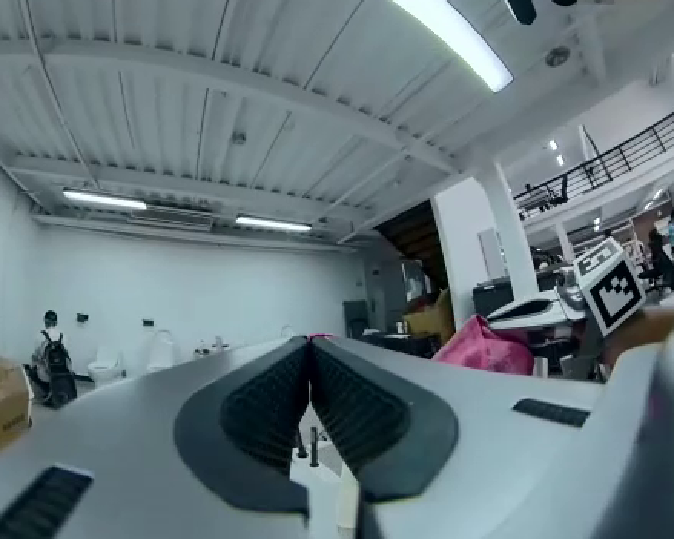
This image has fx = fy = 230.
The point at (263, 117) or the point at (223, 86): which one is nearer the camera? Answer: point at (223, 86)
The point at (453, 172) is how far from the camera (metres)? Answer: 2.65
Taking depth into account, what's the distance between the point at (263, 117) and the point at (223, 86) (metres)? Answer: 0.61
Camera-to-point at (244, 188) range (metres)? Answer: 2.90
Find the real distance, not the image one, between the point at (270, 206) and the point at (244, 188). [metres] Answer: 0.45
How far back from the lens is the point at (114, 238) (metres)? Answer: 2.97
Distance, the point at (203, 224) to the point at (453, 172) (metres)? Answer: 3.79
